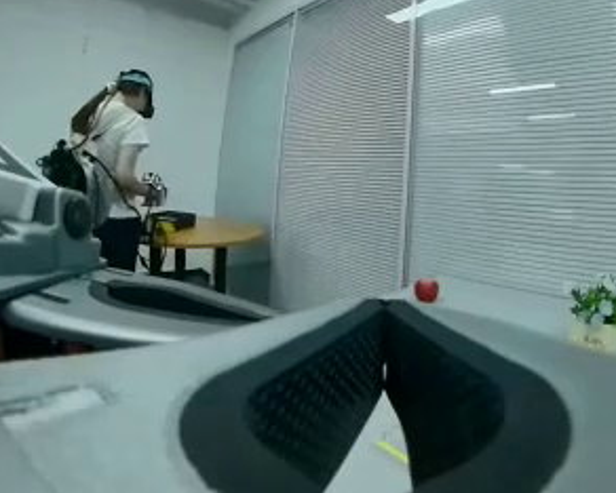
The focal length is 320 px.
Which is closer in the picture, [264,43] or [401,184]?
[401,184]

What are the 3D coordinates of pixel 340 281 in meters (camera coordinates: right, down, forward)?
(0.180, 0.199, 1.856)

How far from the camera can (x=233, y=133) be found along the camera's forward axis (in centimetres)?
290.8

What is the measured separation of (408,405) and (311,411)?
0.037 m

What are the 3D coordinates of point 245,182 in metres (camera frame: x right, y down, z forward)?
(-0.537, -0.523, 2.716)

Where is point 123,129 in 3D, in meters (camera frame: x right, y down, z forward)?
(-0.786, -0.430, 1.229)

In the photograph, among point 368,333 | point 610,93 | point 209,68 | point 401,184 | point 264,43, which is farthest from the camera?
point 209,68

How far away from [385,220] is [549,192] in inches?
31.28

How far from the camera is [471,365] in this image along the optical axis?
0.071 meters

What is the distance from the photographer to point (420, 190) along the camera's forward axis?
137.2 cm

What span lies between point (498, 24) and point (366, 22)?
85.9cm

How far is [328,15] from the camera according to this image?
5.840ft

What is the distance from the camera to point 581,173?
2.687 ft

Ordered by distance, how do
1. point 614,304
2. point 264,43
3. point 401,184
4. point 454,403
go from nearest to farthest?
point 454,403 → point 614,304 → point 401,184 → point 264,43

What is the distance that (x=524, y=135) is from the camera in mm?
955

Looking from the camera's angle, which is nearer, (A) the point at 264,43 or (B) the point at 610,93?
(B) the point at 610,93

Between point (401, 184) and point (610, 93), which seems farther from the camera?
point (401, 184)

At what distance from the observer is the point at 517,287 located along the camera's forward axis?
107.4 centimetres

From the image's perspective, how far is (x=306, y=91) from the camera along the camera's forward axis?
78.30 inches

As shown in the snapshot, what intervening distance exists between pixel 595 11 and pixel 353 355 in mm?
1392

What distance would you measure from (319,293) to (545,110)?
62.42 inches

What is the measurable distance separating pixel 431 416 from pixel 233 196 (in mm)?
2949

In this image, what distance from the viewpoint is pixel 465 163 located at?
1174 mm
